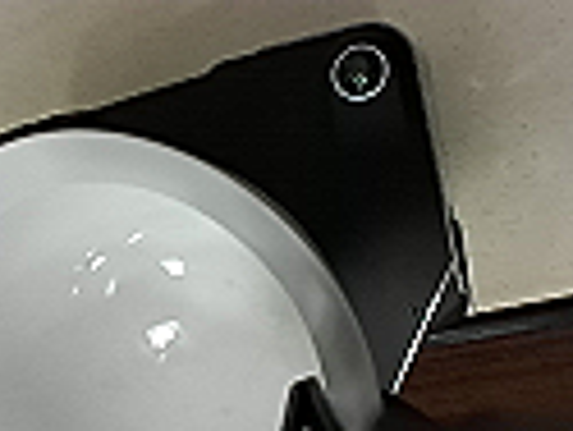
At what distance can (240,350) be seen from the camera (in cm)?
16.0

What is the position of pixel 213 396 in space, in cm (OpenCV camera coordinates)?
(-2.8, 7.0, 15.8)

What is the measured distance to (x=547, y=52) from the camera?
520mm

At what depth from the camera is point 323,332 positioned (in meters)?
0.149

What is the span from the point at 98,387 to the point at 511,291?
0.631m

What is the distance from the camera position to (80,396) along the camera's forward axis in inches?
6.37

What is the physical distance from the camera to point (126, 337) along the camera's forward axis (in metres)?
0.166

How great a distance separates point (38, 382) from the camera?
16.3 centimetres

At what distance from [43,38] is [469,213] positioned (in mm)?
823

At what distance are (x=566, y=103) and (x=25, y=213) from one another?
2.060 ft

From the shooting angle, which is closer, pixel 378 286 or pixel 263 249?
pixel 263 249

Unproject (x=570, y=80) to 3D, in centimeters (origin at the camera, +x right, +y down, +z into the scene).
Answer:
(36.5, -17.4, 54.3)

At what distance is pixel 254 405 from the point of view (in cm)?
15.7

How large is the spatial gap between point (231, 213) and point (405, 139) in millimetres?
284

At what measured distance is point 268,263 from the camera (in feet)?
0.523

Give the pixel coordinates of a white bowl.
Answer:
(126, 295)

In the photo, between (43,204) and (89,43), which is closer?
(43,204)

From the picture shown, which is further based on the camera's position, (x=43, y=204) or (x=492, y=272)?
(x=492, y=272)
